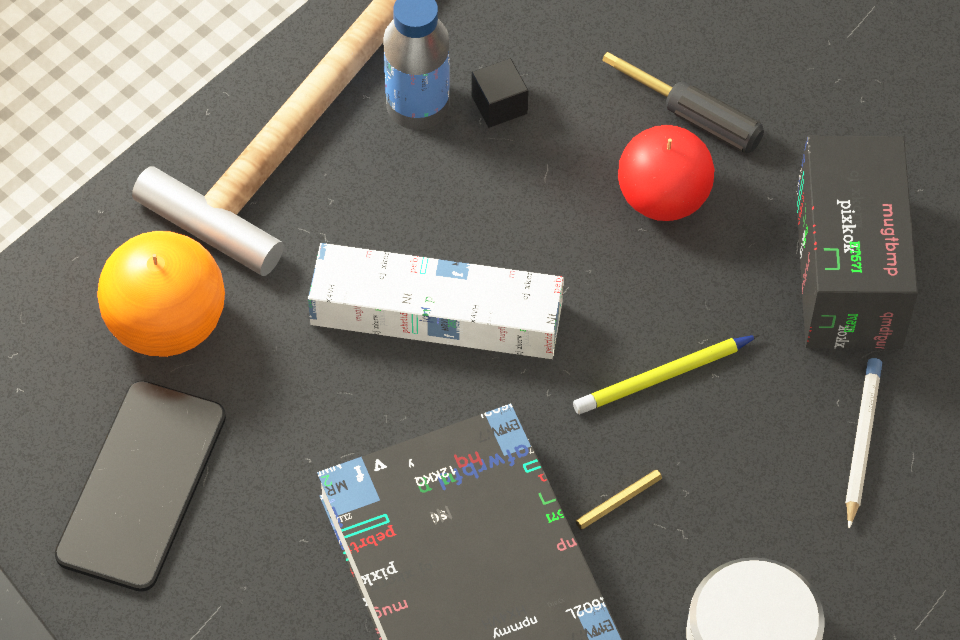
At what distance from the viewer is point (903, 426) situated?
1857 millimetres

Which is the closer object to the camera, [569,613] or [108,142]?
[569,613]

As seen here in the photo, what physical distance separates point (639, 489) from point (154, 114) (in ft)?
4.57

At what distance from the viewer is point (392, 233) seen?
1.93 meters

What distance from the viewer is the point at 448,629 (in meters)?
1.74

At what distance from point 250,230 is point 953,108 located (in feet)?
1.67

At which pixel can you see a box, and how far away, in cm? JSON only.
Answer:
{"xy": [436, 300], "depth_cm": 186.2}

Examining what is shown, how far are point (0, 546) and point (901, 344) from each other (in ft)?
2.02

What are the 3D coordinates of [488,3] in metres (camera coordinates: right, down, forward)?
(0.006, -0.231, 2.031)

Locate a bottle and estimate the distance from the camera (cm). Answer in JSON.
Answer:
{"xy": [416, 65], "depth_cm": 190.8}

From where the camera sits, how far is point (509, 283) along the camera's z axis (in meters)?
1.87

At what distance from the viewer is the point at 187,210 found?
75.22 inches

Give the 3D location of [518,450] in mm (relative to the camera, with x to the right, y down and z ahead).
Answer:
(25, 85, 1807)

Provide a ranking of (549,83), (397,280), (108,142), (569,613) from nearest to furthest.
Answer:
(569,613) < (397,280) < (549,83) < (108,142)

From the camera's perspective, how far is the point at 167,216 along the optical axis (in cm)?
192.0

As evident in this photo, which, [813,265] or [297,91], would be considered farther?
[297,91]

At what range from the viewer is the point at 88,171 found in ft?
10.03

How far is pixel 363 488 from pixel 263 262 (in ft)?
0.63

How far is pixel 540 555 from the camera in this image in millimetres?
1770
